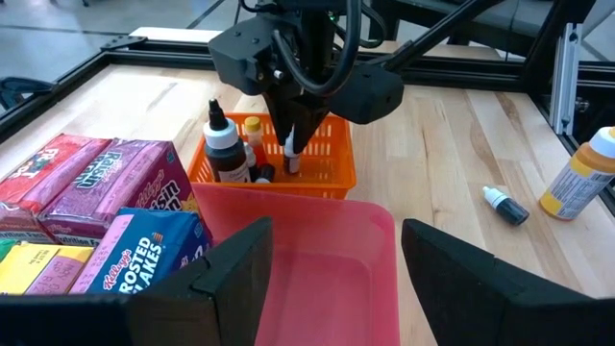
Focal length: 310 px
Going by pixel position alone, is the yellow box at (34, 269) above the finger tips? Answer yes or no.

no

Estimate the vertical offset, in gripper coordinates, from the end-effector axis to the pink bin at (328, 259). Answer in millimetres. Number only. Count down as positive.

111

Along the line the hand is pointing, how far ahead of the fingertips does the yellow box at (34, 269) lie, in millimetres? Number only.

15

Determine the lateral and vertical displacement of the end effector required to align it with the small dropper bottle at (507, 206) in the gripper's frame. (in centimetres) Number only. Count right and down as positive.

(18.6, 7.8)

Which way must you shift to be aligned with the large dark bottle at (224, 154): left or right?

left

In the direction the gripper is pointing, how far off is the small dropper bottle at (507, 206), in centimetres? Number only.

18.3

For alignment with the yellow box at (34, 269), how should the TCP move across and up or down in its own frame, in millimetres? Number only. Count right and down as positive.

(-130, 29)

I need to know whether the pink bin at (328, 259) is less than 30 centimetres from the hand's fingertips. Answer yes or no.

yes

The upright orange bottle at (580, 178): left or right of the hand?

right

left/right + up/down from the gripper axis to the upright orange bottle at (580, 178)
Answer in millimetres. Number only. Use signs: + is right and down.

(236, 43)

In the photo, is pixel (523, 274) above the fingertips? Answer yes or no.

no

